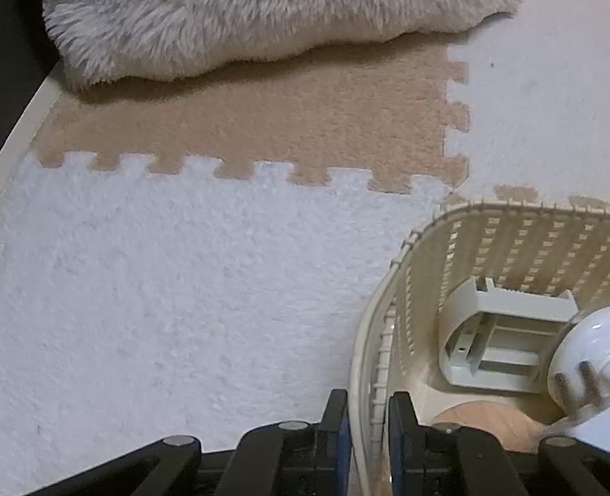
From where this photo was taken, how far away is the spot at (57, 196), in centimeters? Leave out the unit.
32.4
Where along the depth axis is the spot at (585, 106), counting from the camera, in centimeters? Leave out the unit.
32.4
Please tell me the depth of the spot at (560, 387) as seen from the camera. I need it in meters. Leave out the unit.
0.193
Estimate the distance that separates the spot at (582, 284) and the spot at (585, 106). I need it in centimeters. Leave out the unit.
18.6
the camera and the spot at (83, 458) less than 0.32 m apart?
Yes
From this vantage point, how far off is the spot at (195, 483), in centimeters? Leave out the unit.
9.1
